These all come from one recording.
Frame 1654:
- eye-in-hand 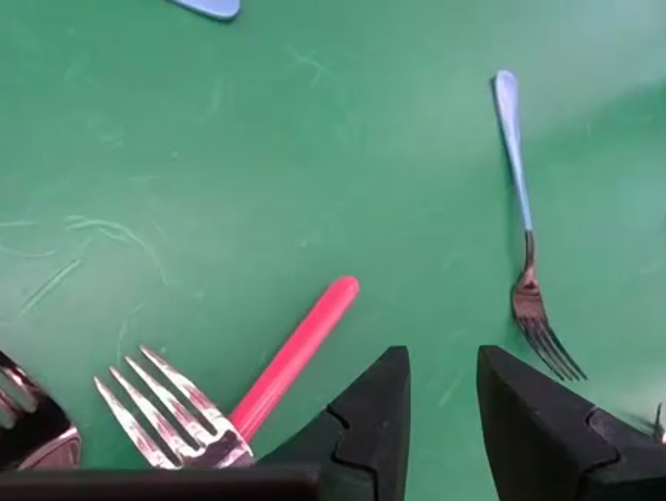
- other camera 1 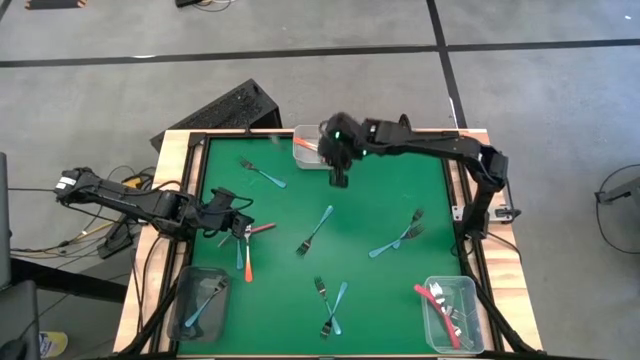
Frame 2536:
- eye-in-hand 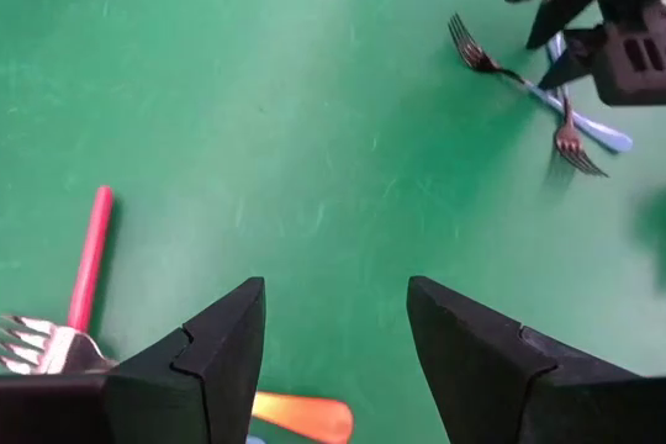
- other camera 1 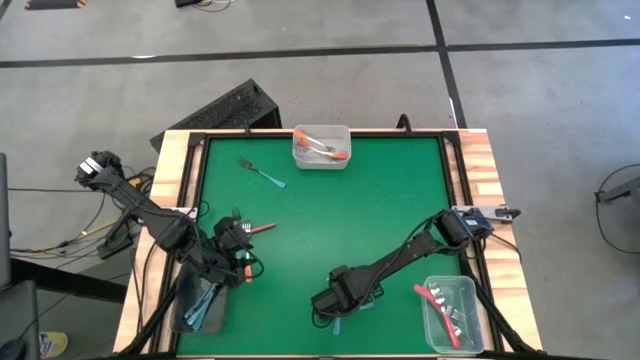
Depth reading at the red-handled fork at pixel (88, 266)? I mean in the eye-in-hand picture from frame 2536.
21.4 cm

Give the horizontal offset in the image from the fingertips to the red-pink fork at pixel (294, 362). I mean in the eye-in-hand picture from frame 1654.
left: 5.1 cm

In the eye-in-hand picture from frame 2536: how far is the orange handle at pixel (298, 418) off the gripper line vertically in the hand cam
down: 11.1 cm

